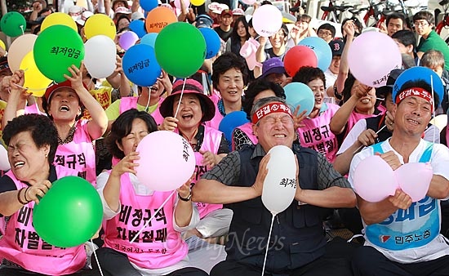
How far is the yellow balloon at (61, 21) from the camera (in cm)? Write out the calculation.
Endpoints: (41, 24), (76, 24)
Actual size ≈ 31.2 cm
Apparent size = 76 − 41 = 35 px
Focal length ≈ 550 px
Distance = focal length × actual size ÷ apparent size = 550 × 31.2 ÷ 35 = 490.3 cm
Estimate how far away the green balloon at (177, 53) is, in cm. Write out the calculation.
Endpoints: (180, 21), (180, 78)
Actual size ≈ 32.8 cm
Apparent size = 78 − 21 = 57 px
Distance = focal length × actual size ÷ apparent size = 550 × 32.8 ÷ 57 = 316.5 cm
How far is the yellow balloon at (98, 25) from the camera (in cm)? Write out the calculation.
Endpoints: (83, 26), (115, 26)
Actual size ≈ 29.7 cm
Apparent size = 115 − 83 = 32 px
Distance = focal length × actual size ÷ apparent size = 550 × 29.7 ÷ 32 = 510.5 cm
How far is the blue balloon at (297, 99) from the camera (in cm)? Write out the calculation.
Endpoints: (299, 82), (299, 114)
Actual size ≈ 20.3 cm
Apparent size = 114 − 82 = 32 px
Distance = focal length × actual size ÷ apparent size = 550 × 20.3 ÷ 32 = 348.9 cm
